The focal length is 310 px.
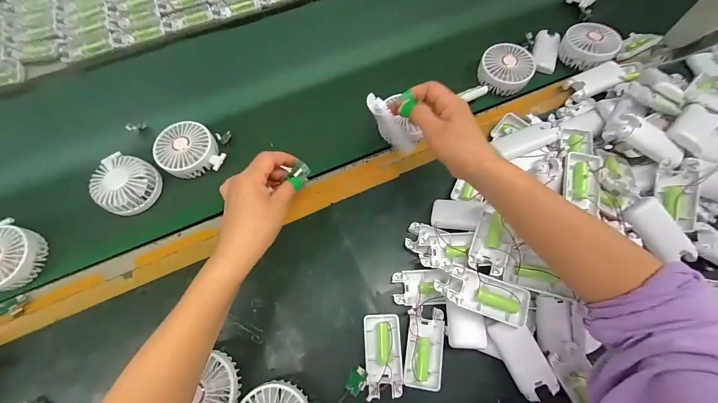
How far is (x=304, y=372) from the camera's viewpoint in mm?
400

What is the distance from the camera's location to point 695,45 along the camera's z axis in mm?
517

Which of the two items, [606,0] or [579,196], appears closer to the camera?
[579,196]

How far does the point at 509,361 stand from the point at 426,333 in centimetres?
9.9

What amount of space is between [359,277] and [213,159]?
0.288m

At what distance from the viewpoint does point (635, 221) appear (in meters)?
0.407

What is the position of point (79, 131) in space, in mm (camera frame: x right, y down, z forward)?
(-454, -115, 503)

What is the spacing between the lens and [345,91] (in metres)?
0.542

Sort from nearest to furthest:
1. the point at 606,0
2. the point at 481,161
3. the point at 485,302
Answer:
the point at 481,161
the point at 485,302
the point at 606,0

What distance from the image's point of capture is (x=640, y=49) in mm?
528

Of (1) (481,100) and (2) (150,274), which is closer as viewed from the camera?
(2) (150,274)

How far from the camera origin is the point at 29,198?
19.35 inches

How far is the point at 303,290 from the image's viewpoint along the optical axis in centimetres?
43.3

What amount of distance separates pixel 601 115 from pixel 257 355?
1.961ft

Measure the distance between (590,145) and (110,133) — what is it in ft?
2.449

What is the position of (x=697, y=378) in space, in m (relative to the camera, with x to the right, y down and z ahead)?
(0.239, 0.125, 0.219)

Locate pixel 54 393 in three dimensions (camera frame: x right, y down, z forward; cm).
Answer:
(-38.0, 24.0, 38.7)

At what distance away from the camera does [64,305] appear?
421 mm

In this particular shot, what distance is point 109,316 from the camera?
417 mm

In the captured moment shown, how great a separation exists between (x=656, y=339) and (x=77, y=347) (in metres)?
0.632

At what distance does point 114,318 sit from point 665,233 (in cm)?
72.4

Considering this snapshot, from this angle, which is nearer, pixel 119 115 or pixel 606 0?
pixel 119 115

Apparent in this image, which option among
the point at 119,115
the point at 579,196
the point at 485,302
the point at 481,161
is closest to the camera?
the point at 481,161
